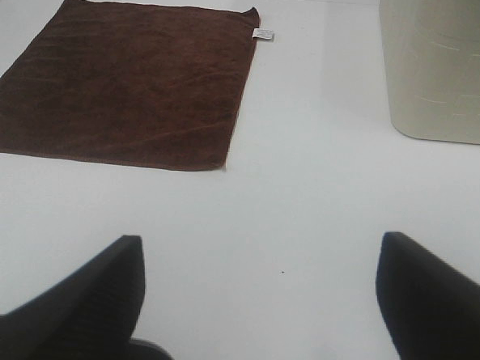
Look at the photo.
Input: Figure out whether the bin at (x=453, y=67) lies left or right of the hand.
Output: right
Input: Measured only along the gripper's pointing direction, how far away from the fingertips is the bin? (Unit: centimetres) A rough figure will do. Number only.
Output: 27
